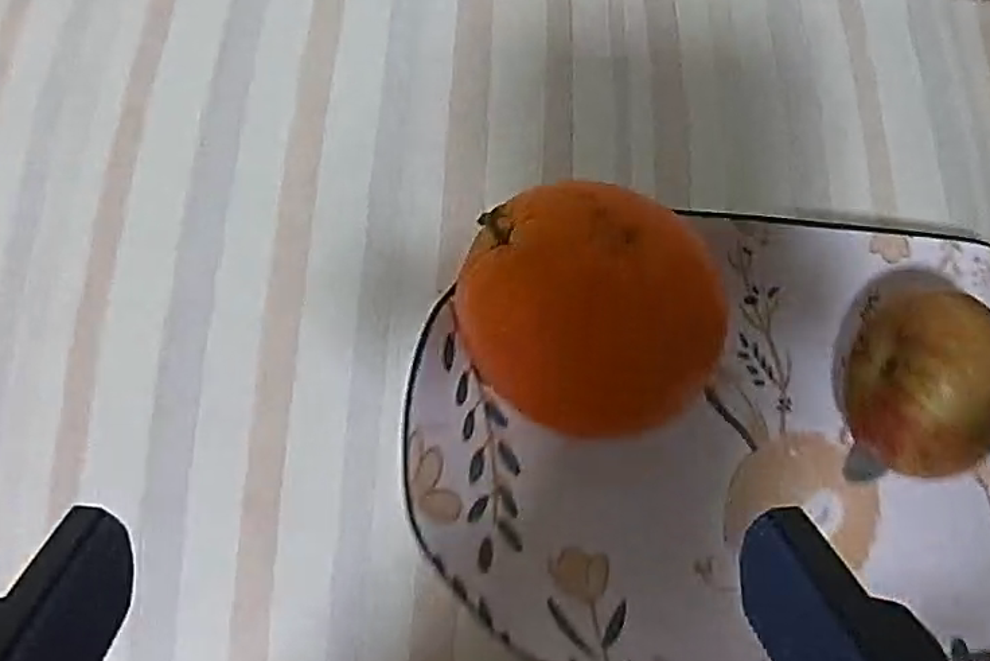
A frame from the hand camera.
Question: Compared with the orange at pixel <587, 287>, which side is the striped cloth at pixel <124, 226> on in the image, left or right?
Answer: left

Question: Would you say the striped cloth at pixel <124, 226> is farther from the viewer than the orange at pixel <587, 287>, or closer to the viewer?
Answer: farther

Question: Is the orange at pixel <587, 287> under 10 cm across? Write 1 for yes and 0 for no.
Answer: 1

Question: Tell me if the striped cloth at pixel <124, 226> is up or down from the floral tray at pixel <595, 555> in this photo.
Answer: up

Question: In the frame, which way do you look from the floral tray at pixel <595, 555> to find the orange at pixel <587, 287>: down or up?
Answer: up

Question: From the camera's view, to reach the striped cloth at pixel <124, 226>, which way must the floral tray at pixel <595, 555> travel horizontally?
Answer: left

